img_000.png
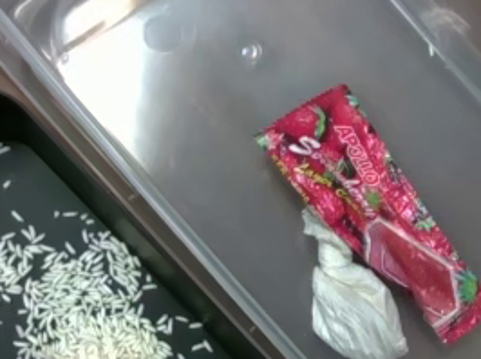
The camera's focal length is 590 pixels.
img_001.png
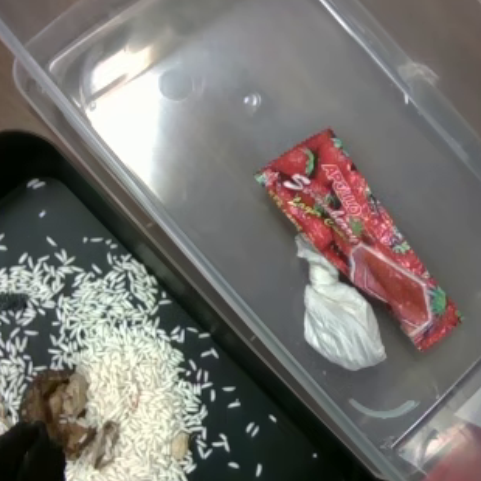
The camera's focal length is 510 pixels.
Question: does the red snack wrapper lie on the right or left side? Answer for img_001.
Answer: Right.

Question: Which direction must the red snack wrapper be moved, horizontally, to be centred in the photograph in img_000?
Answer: Left.

